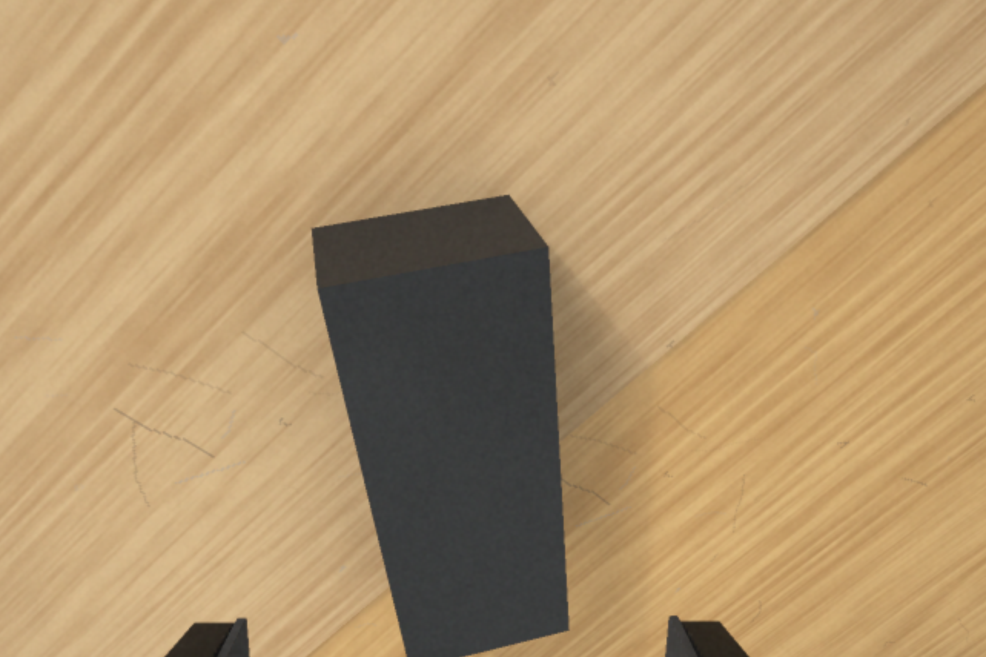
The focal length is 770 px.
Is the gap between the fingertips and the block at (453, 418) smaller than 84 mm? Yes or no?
Yes
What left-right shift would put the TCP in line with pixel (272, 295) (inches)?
1.4 in left
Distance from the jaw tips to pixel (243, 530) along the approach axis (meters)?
0.058 m
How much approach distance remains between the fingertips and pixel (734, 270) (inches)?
2.5 in
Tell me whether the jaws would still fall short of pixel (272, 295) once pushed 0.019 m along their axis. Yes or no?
Yes
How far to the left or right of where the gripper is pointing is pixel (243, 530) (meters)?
0.048 m left
